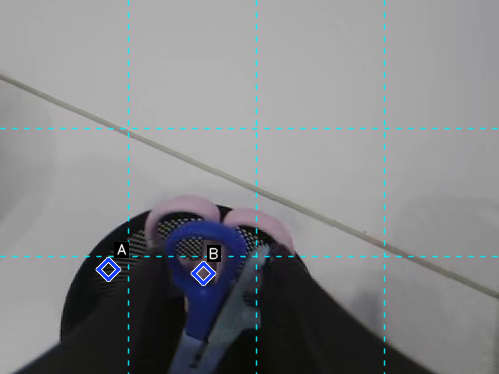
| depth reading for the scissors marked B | 150 millimeters |
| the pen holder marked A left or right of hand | left |
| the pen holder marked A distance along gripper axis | 26 millimeters |
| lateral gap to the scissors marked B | 3 millimeters to the left |
